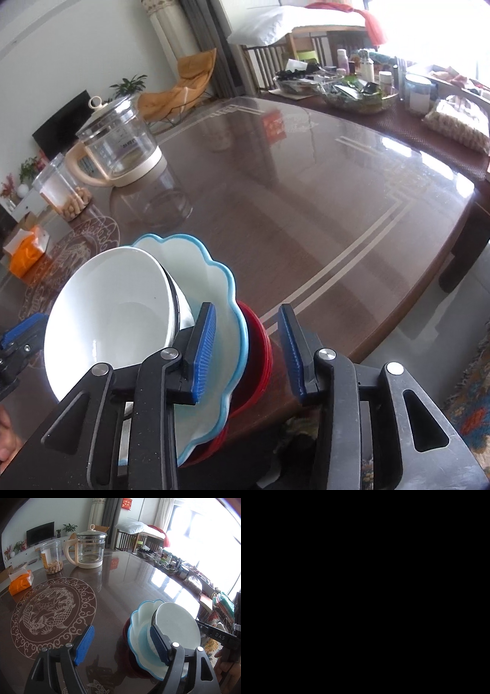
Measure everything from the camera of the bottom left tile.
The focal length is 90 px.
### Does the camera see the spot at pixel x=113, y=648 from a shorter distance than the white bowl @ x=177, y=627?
no

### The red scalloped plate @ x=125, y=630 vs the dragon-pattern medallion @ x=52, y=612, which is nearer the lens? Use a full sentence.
Between the red scalloped plate @ x=125, y=630 and the dragon-pattern medallion @ x=52, y=612, the one closer to the camera is the red scalloped plate.

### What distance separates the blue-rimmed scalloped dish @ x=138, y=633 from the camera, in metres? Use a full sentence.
Looking through the camera, the blue-rimmed scalloped dish @ x=138, y=633 is about 0.157 m away.

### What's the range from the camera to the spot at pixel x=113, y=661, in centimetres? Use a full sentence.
The camera is separated from the spot at pixel x=113, y=661 by 17.6 cm.

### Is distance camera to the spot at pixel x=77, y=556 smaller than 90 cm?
yes

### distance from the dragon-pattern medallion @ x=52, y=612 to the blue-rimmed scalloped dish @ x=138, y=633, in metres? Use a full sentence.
The actual distance between the dragon-pattern medallion @ x=52, y=612 and the blue-rimmed scalloped dish @ x=138, y=633 is close to 0.247 m.

